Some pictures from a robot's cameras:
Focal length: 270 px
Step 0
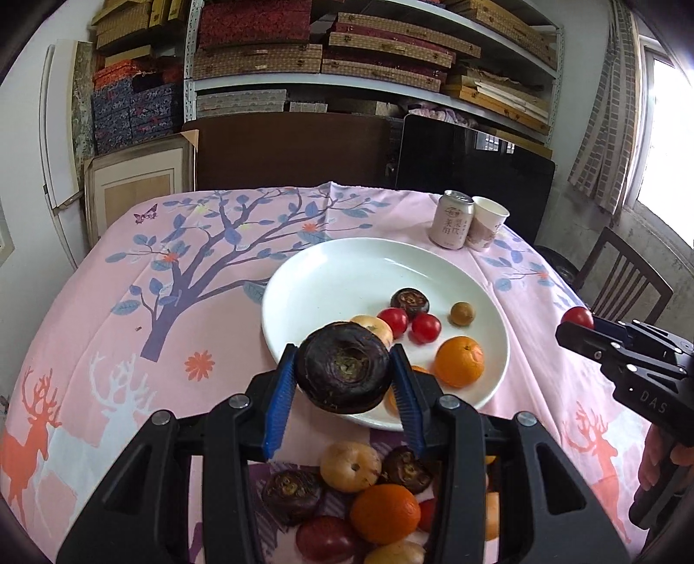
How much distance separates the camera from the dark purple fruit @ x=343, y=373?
10.4 centimeters.
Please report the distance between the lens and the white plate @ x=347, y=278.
32.4 centimeters.
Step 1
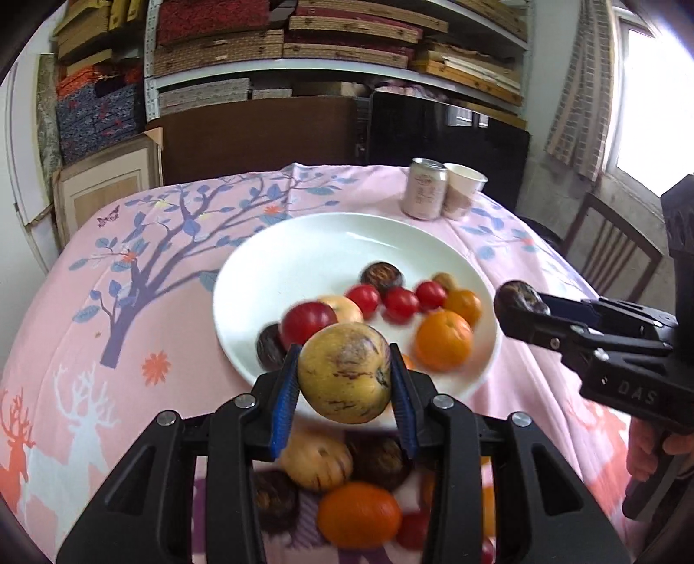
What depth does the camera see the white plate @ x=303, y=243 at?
29.8 centimeters.
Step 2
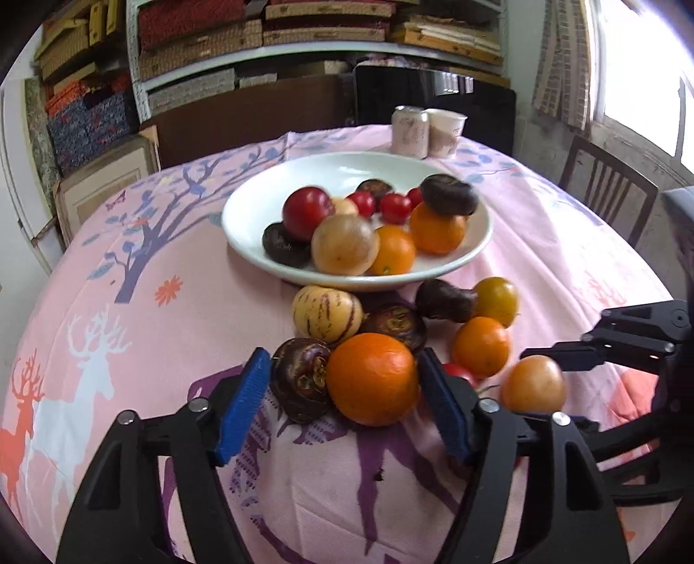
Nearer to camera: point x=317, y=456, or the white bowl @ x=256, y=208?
Point x=317, y=456.
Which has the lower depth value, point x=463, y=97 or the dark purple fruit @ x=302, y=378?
The dark purple fruit @ x=302, y=378.
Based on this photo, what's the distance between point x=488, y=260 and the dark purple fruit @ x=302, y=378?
19.2 centimeters.
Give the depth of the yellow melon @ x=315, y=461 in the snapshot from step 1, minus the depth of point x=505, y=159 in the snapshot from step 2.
-28.0 centimeters.
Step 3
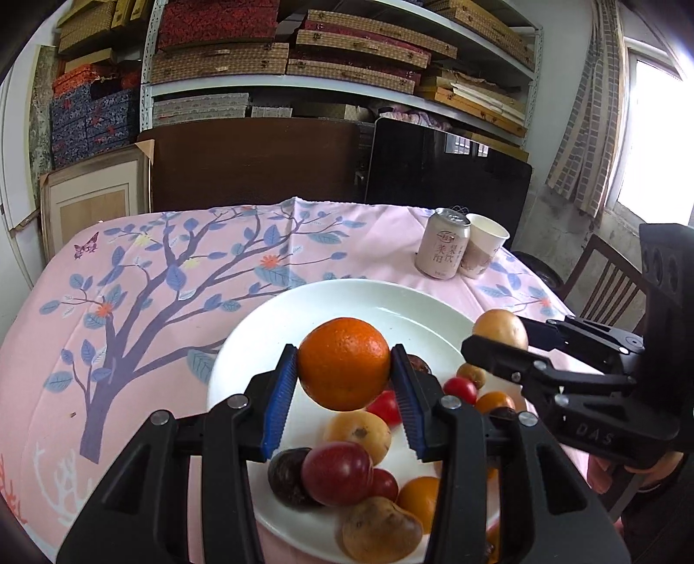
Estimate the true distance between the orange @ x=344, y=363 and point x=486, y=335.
9.3 centimeters.
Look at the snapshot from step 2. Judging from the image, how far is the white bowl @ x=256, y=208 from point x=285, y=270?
13.1 centimeters.
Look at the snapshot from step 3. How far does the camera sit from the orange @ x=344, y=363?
10.6 centimeters.
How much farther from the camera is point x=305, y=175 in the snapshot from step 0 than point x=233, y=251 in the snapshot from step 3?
71.1 centimeters.
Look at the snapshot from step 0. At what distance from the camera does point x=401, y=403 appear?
9.2 centimeters.
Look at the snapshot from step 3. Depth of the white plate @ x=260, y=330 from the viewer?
21.3 centimeters.
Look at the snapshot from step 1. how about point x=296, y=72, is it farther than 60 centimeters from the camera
Yes.
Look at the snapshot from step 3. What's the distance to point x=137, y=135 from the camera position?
69.1 centimeters.
